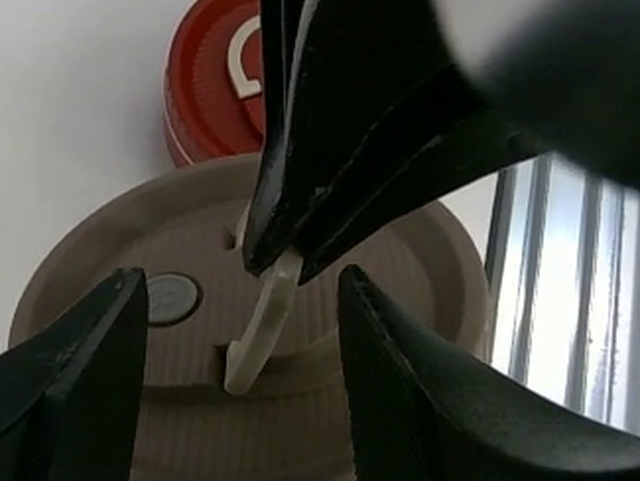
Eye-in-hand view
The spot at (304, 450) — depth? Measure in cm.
Roughly 15.6 centimetres.
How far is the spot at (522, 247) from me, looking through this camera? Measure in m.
The camera is 0.417 metres from the spot at (522, 247).
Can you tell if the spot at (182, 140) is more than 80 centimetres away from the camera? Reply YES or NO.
NO
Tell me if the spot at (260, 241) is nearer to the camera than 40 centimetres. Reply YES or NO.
YES
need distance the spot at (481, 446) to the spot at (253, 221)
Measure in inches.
roughly 4.0 inches
